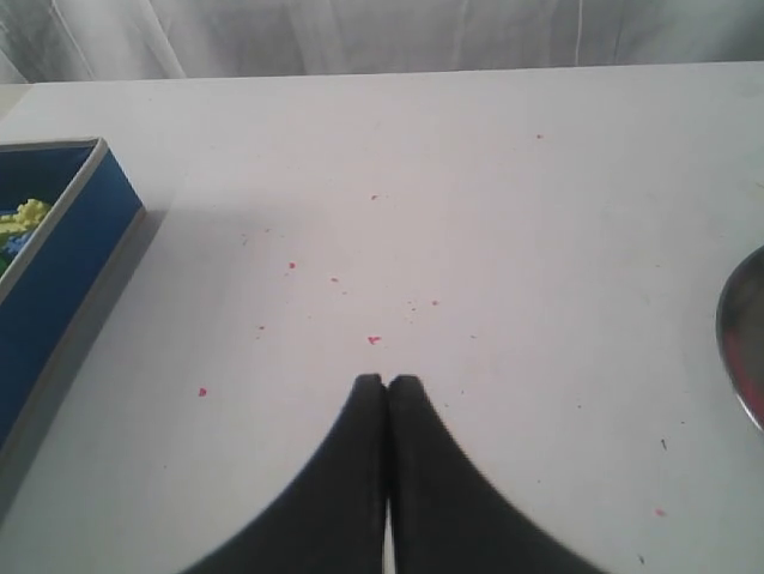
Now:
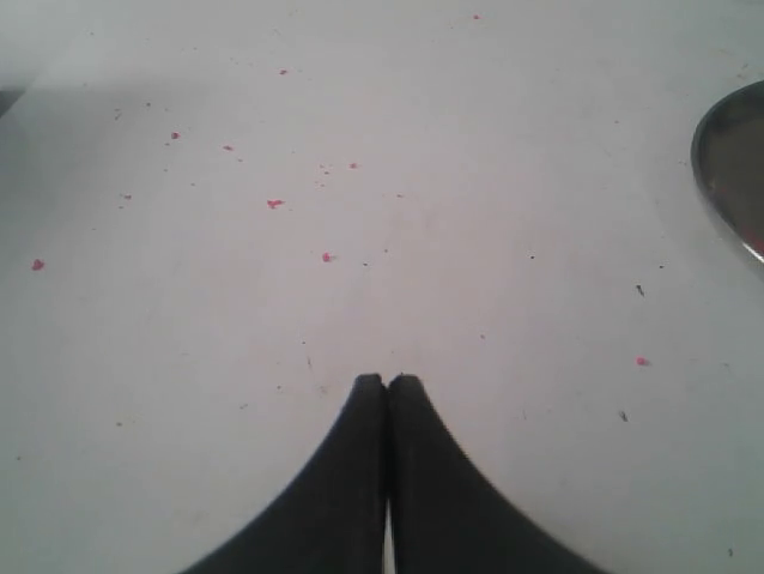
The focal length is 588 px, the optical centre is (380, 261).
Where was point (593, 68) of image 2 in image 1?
[639, 202]
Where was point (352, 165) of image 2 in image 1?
[434, 303]
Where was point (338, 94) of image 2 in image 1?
[419, 222]
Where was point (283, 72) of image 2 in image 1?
[373, 197]
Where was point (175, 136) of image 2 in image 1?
[292, 265]
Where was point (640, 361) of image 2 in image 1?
[657, 512]
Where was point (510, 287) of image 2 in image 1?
[560, 434]
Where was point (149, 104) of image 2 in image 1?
[267, 230]
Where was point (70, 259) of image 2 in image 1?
[225, 387]
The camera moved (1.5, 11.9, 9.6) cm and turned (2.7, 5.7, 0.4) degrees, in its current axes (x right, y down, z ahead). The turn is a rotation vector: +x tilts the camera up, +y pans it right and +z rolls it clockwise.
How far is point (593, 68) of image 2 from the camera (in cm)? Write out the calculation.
Match in image 1: (639, 202)
Lens distortion: small
With the camera's turn undone = (639, 202) rotated by (-2.7, -5.7, -0.4) degrees = (571, 230)
Disparity in y = 230 - 68 = 162 px
Pixels from centre = 230 - 261 = -31 px
Depth = (focal length * move down - pixels from centre * move ahead) / disparity = (588 * 11.9 - (-31) * 9.6) / 162 = (6997.2 - (-297.6)) / 162 = 7294.8 / 162 = 45.0 cm
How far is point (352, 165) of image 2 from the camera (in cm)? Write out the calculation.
Match in image 1: (434, 303)
Lens distortion: small
With the camera's turn undone = (434, 303) rotated by (-2.7, -5.7, -0.4) degrees = (376, 331)
Disparity in y = 331 - 165 = 166 px
Pixels from centre = 331 - 261 = 70 px
Depth = (focal length * move down - pixels from centre * move ahead) / disparity = (588 * 11.9 - 70 * 9.6) / 166 = (6997.2 - 672) / 166 = 6325.2 / 166 = 38.1 cm
